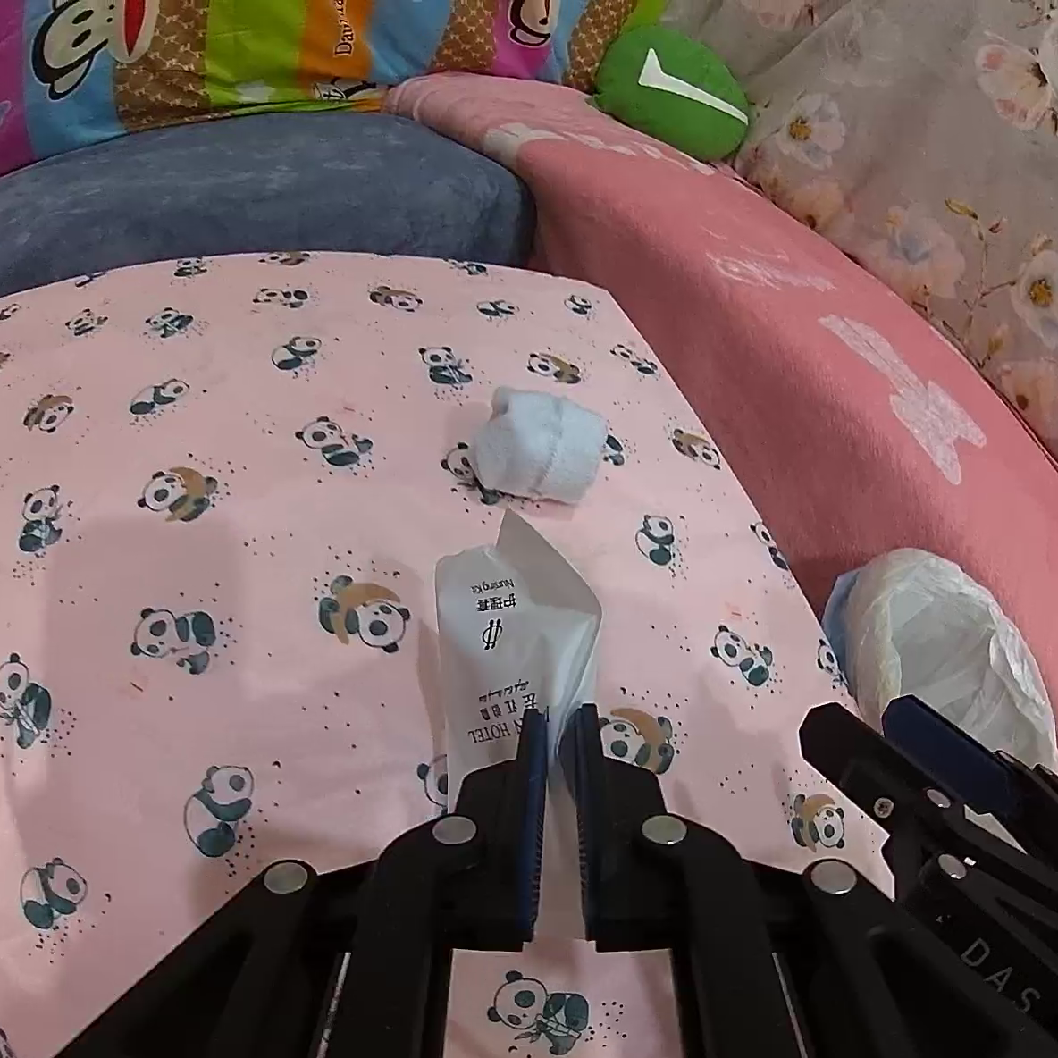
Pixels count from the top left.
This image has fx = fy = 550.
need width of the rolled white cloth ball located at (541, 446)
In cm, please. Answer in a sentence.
The width of the rolled white cloth ball located at (541, 446) is 5.6 cm.
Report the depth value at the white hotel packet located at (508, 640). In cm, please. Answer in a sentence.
The white hotel packet located at (508, 640) lies at roughly 13.5 cm from the camera.
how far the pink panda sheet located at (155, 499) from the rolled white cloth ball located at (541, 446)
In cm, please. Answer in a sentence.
The actual distance between the pink panda sheet located at (155, 499) and the rolled white cloth ball located at (541, 446) is close to 16.9 cm.
